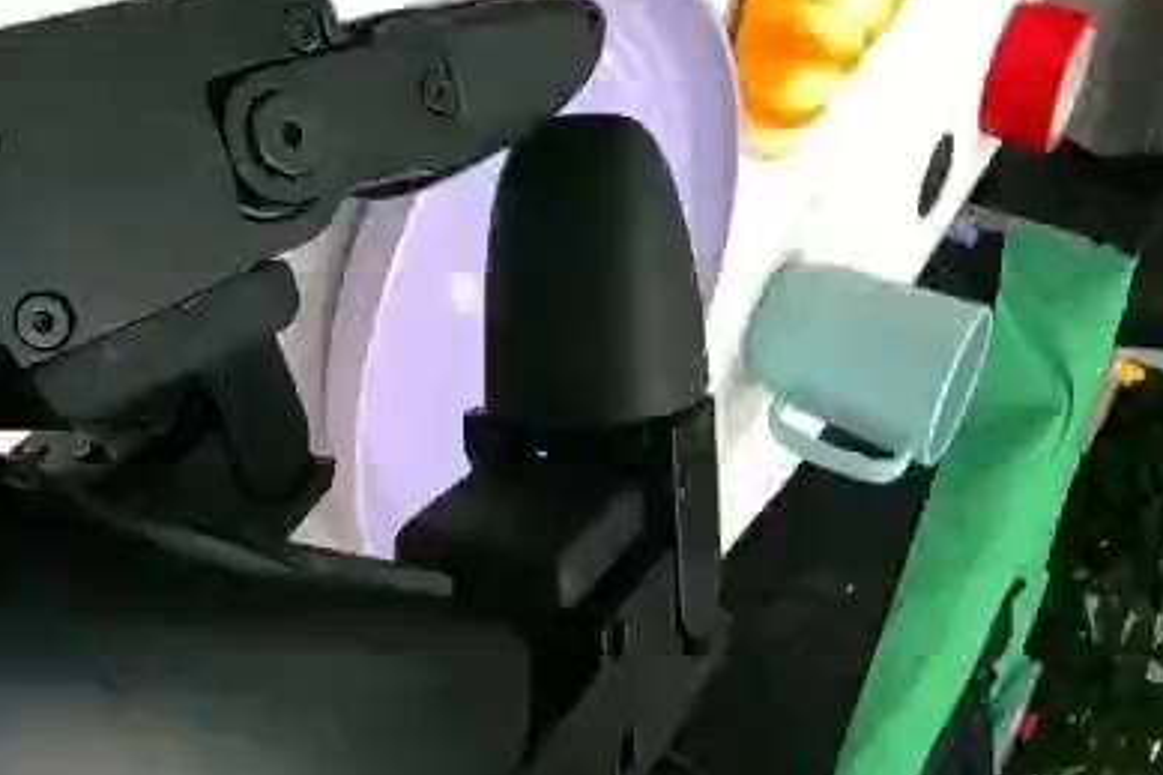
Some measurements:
> How broad is the mug (cm)?
I'd put it at 10.7 centimetres.
> Compute the depth of the mug in camera coordinates. Report lengths in cm.
Maybe 51.6 centimetres.
